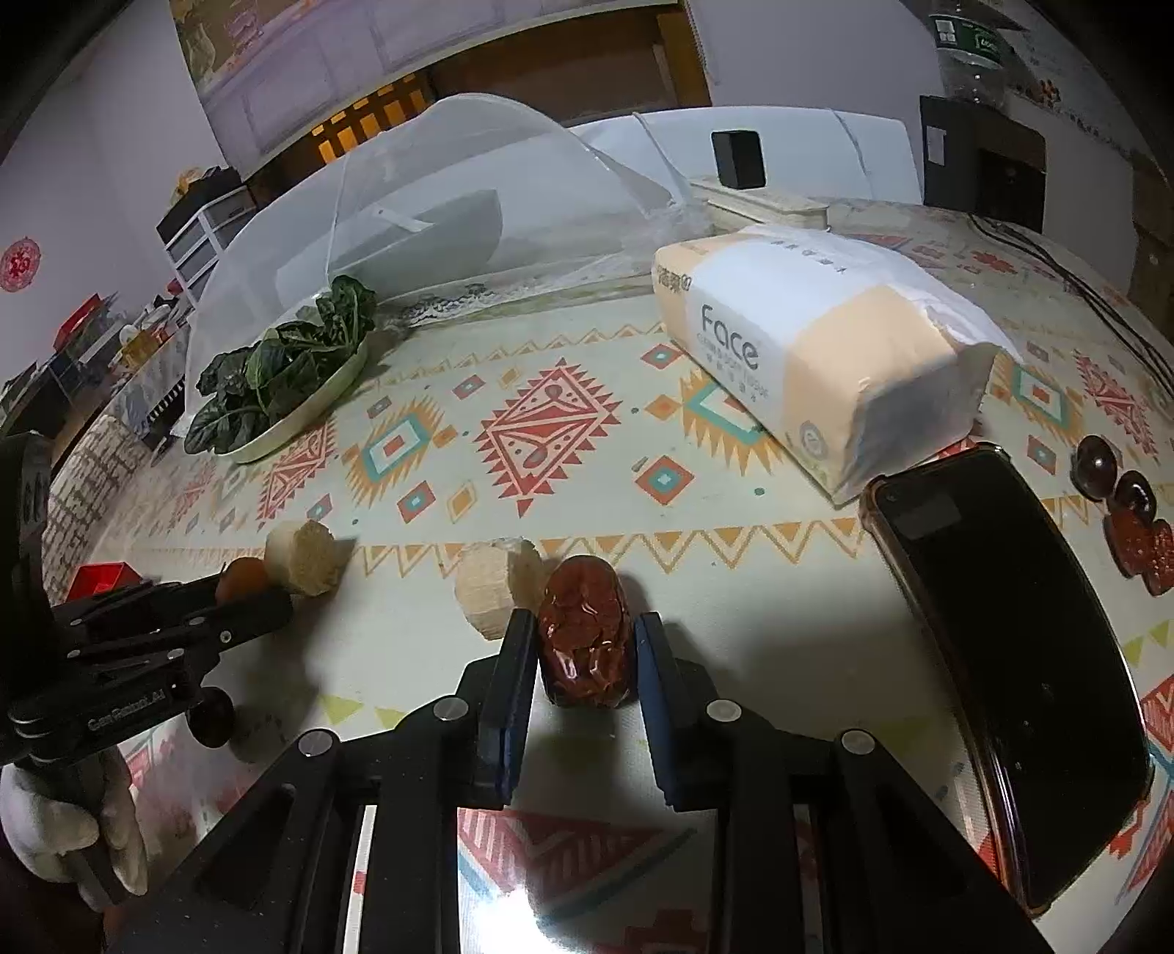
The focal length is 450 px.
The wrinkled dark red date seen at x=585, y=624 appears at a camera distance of 11 cm.
